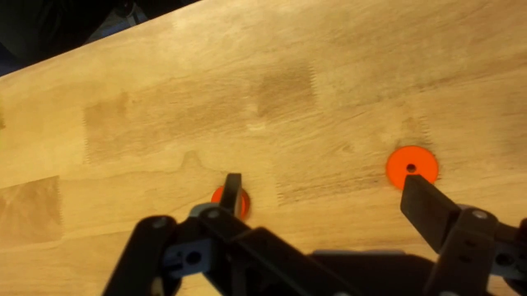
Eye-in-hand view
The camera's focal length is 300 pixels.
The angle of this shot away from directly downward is 18°.
